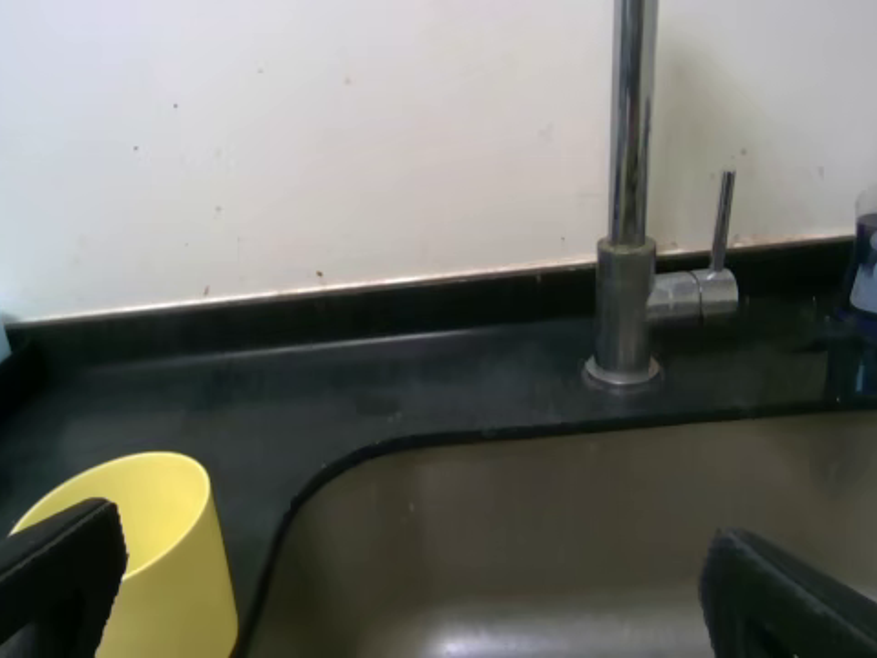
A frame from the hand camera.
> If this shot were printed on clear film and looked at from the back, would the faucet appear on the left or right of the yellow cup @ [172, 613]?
Left
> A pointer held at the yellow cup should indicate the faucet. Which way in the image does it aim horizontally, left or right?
Right
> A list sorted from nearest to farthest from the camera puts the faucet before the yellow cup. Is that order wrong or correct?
Wrong
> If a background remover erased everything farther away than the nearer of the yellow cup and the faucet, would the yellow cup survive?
Yes
